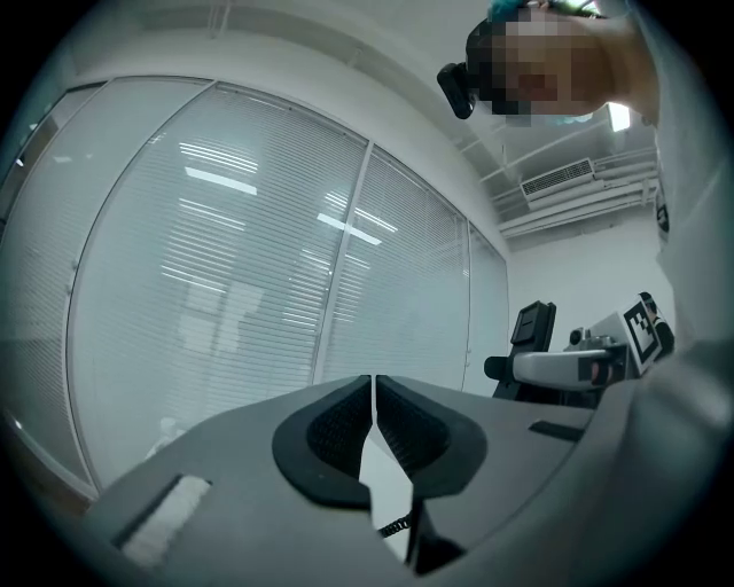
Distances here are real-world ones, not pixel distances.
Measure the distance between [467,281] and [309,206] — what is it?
1.218 metres

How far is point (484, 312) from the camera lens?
1.369 meters

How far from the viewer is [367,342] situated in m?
0.754

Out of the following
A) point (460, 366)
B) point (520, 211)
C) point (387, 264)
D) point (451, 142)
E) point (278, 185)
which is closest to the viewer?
point (278, 185)

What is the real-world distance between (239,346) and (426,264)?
1018 mm

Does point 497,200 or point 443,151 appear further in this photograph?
point 497,200

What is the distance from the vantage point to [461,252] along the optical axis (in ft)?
4.154

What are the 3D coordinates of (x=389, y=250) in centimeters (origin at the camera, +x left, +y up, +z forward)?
(-11.2, 22.3, 88.0)

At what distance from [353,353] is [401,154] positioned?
1344 millimetres

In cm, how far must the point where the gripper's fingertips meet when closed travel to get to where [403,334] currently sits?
78.8

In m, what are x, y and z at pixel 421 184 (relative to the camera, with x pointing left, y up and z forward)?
(-0.392, 0.800, 1.112)

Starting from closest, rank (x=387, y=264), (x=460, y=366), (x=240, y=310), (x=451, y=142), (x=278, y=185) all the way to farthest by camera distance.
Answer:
(x=240, y=310) < (x=278, y=185) < (x=387, y=264) < (x=460, y=366) < (x=451, y=142)

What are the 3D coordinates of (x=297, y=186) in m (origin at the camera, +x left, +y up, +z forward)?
(0.309, 0.473, 0.663)

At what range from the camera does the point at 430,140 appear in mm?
1310

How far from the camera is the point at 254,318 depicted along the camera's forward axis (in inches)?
21.43

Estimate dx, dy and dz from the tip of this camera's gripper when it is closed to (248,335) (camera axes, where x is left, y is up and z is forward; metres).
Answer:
(0.425, -0.094, 0.417)

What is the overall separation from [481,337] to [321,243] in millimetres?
1426

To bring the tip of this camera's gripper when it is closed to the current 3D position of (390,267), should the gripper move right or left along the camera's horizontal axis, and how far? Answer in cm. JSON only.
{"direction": "right", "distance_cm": 10.8}

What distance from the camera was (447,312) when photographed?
107.5 cm

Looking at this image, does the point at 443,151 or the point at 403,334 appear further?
the point at 443,151

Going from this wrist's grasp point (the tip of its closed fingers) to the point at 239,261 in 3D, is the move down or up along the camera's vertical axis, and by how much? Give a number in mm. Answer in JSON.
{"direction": "up", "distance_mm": 165}

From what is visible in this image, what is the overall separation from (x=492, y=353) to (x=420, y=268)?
1231 mm

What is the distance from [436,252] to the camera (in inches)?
42.85

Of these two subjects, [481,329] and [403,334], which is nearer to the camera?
[403,334]

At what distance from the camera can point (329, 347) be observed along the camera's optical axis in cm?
66.7

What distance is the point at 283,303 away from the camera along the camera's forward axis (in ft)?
1.988

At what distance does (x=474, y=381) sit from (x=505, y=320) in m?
0.950
